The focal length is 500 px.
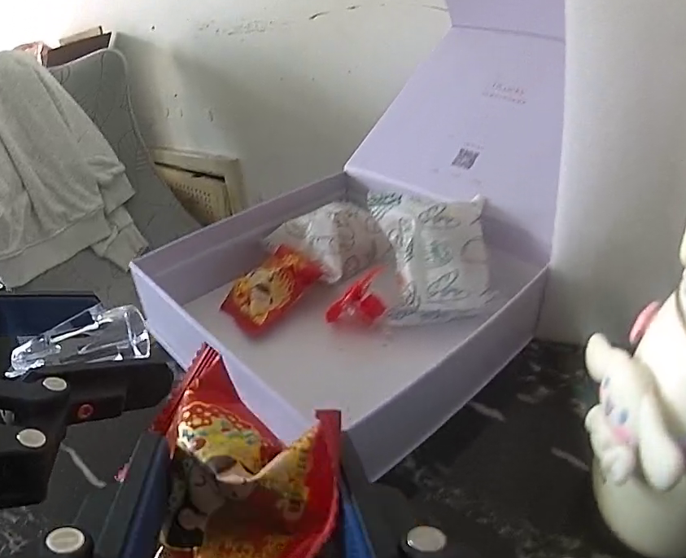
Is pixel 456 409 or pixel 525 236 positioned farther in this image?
pixel 525 236

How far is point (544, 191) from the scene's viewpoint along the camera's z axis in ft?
1.150

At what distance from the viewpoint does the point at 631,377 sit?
180 millimetres

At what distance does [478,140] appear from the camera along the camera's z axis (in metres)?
0.403

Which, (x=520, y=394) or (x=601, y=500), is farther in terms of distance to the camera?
(x=520, y=394)

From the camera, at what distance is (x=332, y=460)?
0.100 m

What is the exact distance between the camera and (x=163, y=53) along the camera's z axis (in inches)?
36.70

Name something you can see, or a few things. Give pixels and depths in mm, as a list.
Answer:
- crumpled red snack packet (247, 507): 99 mm

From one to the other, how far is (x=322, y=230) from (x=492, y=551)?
25.7cm

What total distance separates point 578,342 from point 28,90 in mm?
927

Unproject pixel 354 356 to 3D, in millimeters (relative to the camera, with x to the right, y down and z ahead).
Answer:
(8, 51, 332)

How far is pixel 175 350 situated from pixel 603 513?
291mm

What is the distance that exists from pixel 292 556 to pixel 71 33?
4.671 feet

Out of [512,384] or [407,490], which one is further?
[512,384]

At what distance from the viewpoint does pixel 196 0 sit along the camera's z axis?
80.6 centimetres

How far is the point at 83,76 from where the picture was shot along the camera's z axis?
848mm

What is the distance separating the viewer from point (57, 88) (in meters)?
0.797

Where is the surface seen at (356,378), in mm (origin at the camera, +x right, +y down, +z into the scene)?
(10, 63, 314)
